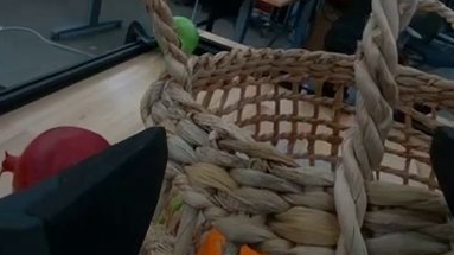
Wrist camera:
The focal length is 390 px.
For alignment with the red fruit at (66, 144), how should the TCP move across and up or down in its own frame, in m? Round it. left: 0.18; down: 0.10
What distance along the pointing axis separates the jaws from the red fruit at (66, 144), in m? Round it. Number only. 0.19
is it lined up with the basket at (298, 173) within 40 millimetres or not Yes.
